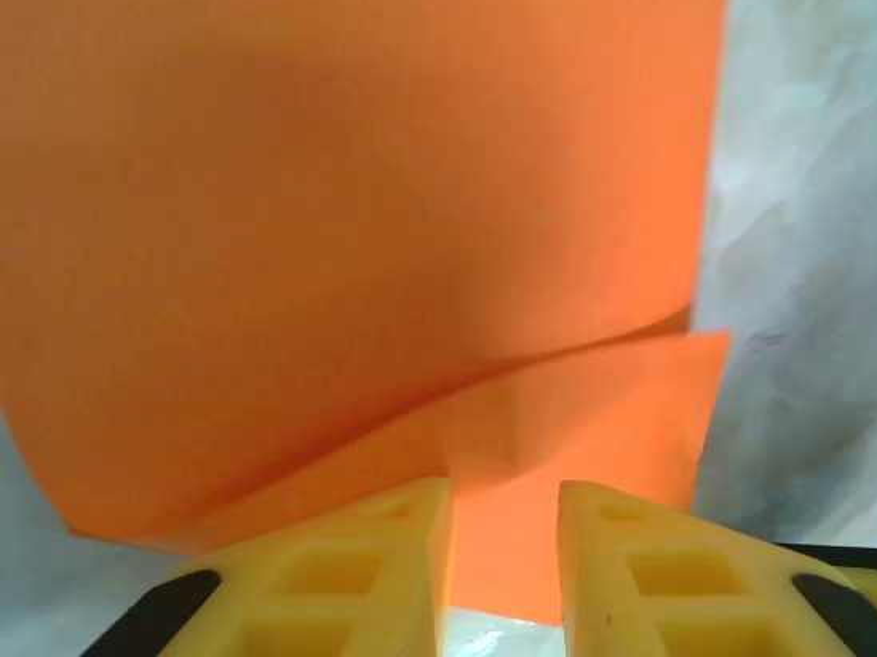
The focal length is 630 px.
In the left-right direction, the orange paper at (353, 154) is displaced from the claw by 1.8 cm left.
